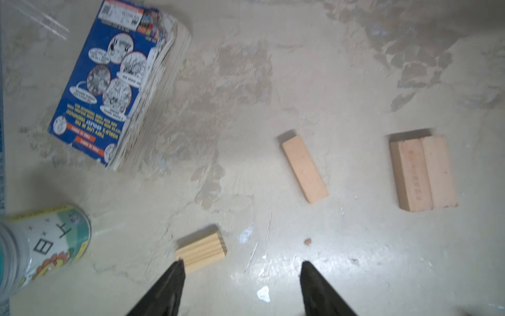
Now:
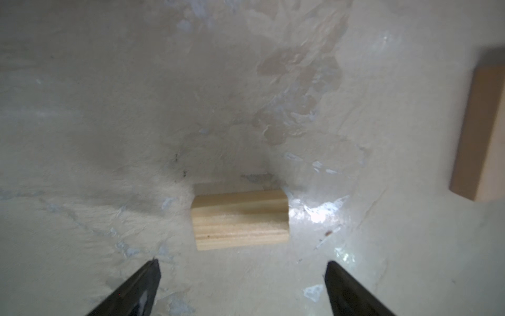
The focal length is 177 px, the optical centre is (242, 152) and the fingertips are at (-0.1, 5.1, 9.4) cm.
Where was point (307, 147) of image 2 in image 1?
[222, 204]
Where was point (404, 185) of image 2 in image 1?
[280, 207]
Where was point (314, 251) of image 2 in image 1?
[251, 262]
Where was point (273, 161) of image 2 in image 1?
[209, 216]
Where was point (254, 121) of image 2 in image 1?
[195, 200]
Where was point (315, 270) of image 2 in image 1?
[257, 276]
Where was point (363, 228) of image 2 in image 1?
[271, 238]
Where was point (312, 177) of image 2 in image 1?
[230, 218]
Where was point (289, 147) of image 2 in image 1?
[214, 207]
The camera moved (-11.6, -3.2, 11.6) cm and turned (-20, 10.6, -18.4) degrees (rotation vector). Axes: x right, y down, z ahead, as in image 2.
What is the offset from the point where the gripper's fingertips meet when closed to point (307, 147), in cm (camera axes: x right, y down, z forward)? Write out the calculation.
Match in image 1: (222, 204)
Lens distortion: small
Without the rotation = (222, 204) rotated by (20, -10.6, 18.4) degrees = (183, 128)
Disparity in x = 183 - 307 = -124 px
Pixels from centre = 183 - 242 = -59 px
Depth = (focal length * move right - pixels from centre * move ahead) / disparity = (177 * (-11.6) - (-59) * 11.6) / (-124) = (-2053.2 - (-684.4)) / (-124) = -1368.8 / (-124) = 11.0 cm
Right of the camera = (x - centre x) * depth / focal length = (307 - 242) * 11.0 / 177 = 4.0 cm
Down from the camera = (y - centre y) * depth / focal length = (147 - 152) * 11.0 / 177 = -0.3 cm
Offset = (right, down, depth) - fingertips = (4.0, -0.3, 11.0) - (-0.1, 5.1, 9.4) = (4.1, -5.4, 1.6) cm
Between the fingers? no
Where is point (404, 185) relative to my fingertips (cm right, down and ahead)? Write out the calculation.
Match in image 1: (280, 207)
Lens distortion: small
Without the rotation = (280, 207) rotated by (20, -10.6, 18.4) degrees = (237, 147)
Disparity in x = 237 - 404 = -167 px
Pixels from centre = 237 - 242 = -5 px
Depth = (focal length * move right - pixels from centre * move ahead) / disparity = (177 * (-11.6) - (-5) * 11.6) / (-167) = (-2053.2 - (-58)) / (-167) = -1995.2 / (-167) = 11.9 cm
Right of the camera = (x - centre x) * depth / focal length = (404 - 242) * 11.9 / 177 = 10.9 cm
Down from the camera = (y - centre y) * depth / focal length = (185 - 152) * 11.9 / 177 = 2.2 cm
Offset = (right, down, depth) - fingertips = (10.9, 2.2, 11.9) - (-0.1, 5.1, 9.4) = (11.0, -2.9, 2.5) cm
Between the fingers? no
